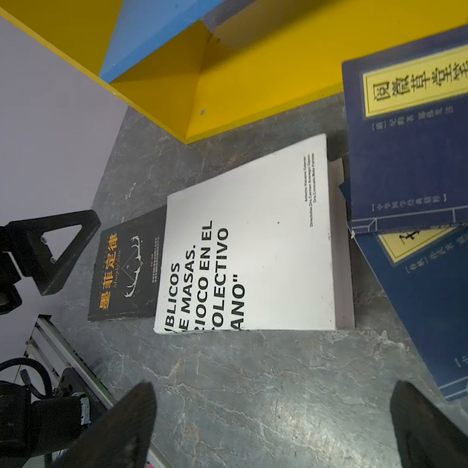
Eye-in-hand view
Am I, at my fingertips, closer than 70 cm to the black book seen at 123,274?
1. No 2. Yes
2.
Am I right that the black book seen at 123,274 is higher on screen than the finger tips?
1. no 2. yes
2.
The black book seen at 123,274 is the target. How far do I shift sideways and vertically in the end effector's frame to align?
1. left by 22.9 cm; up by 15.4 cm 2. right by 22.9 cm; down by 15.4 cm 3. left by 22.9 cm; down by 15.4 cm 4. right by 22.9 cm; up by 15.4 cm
3.
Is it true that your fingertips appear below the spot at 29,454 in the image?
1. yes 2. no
2.
